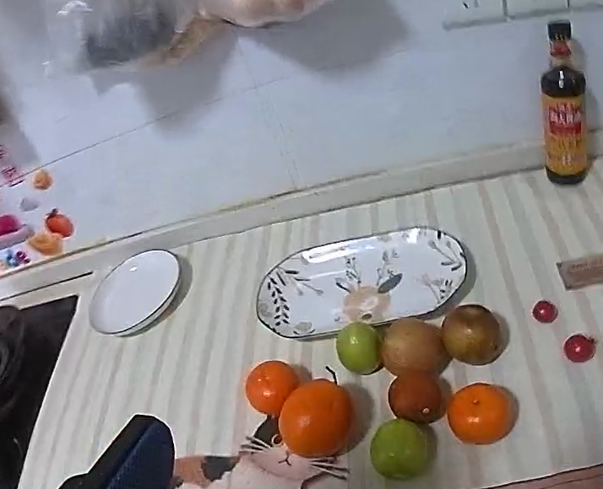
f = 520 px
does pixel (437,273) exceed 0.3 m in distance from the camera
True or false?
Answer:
True
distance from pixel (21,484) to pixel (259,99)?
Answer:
0.655 m
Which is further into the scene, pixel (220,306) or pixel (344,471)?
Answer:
Pixel (220,306)
